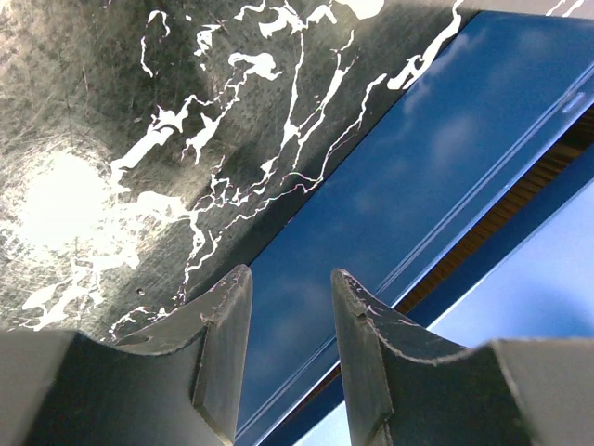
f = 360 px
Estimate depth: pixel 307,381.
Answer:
Around 16.0 cm
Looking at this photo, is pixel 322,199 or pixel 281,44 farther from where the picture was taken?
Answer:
Pixel 322,199
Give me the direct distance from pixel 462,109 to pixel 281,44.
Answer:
Around 8.9 cm
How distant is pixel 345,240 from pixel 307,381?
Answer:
Around 6.7 cm
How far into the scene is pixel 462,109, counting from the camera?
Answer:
Around 17.0 cm
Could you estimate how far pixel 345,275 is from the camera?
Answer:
Around 13.2 cm
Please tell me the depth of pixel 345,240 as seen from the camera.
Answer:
Around 17.8 cm
